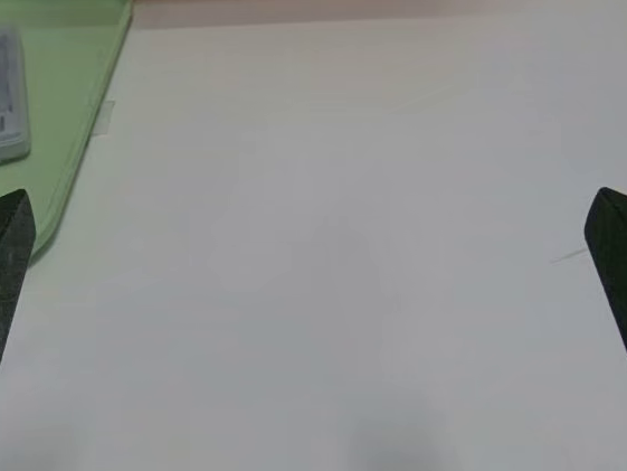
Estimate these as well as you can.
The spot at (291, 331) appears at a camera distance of 244 millimeters.
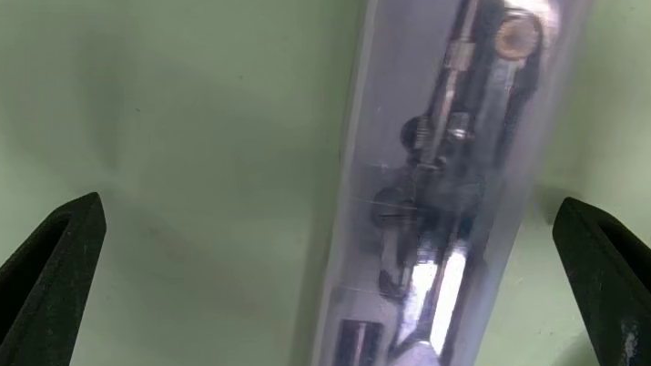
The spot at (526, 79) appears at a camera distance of 110 millimeters.
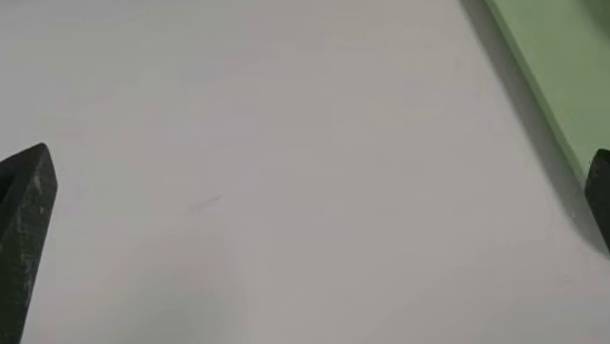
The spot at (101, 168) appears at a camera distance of 318 millimeters.
